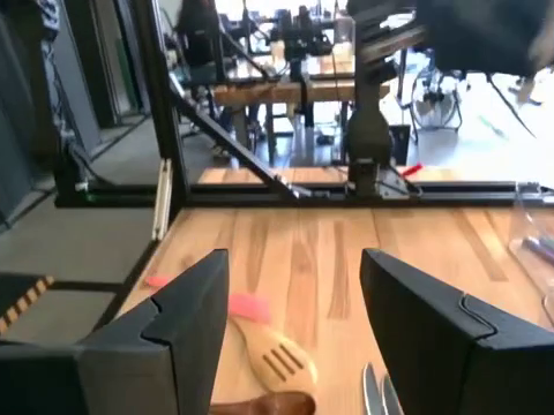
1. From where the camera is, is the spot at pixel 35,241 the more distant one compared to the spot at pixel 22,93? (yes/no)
No
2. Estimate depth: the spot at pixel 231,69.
1.82 meters
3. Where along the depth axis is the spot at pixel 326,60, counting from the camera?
1.72 meters
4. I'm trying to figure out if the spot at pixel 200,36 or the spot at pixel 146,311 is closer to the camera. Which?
The spot at pixel 146,311
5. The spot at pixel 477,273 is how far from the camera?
0.54 meters
